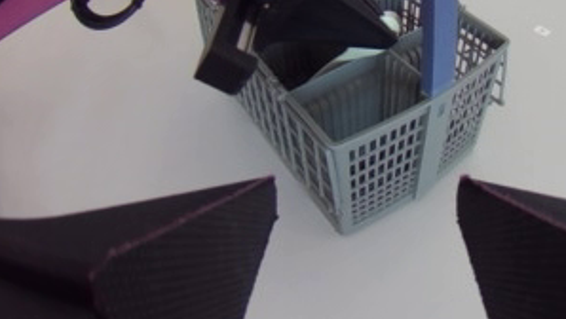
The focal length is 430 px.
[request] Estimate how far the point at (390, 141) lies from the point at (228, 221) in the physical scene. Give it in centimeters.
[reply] 17.4 cm
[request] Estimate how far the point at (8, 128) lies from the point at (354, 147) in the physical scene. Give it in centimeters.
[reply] 43.5 cm
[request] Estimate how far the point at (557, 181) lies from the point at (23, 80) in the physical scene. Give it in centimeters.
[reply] 62.3 cm
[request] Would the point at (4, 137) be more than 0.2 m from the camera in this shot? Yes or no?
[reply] Yes
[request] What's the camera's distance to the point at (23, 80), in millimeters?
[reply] 503 mm
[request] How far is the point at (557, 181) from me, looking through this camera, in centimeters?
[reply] 31.0 cm
